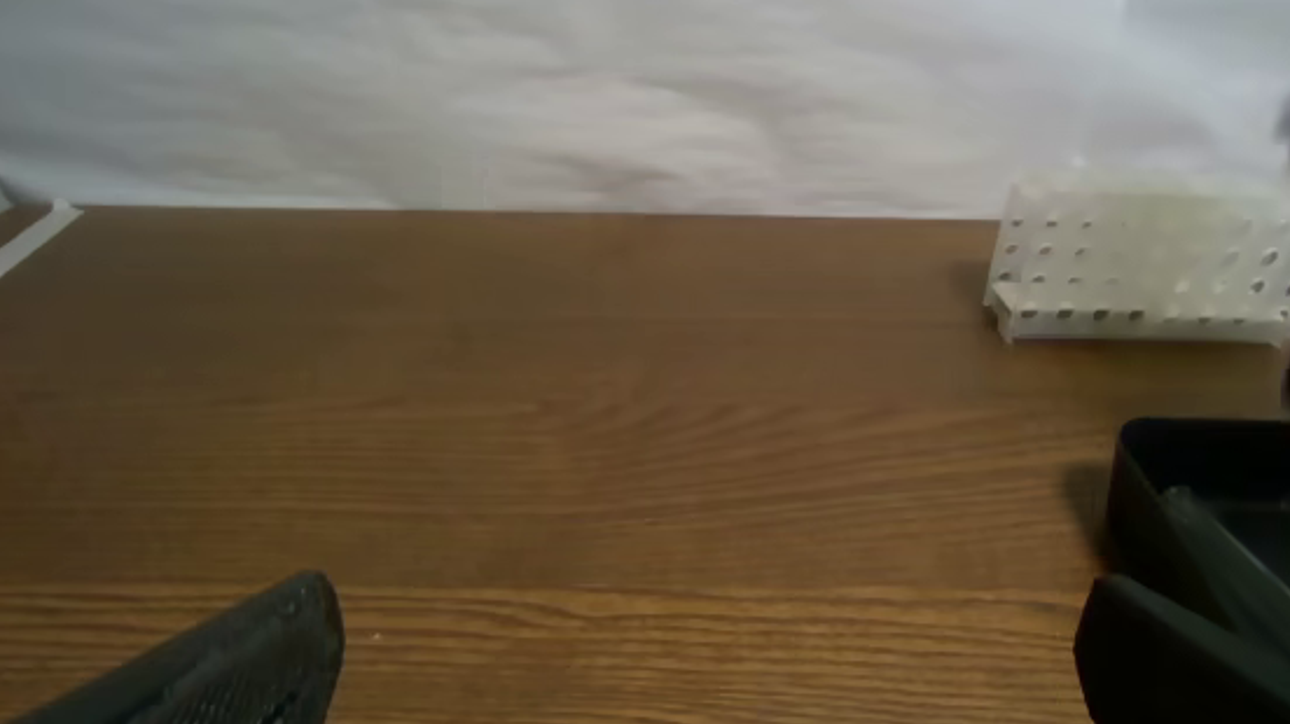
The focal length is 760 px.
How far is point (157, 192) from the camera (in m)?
0.634
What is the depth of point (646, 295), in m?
0.515
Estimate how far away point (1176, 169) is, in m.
0.602
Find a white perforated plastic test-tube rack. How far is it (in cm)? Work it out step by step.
Location: (1164, 260)
Edge pixels: (1151, 336), (1152, 180)
Size in pixels = sqrt((1152 - 1151)**2 + (336 - 180)**2) = 156 px
Actual size ~ 9.7 cm
Distance = focal length * actual size / size in pixels = 760 * 9.7 / 156 = 47.3 cm
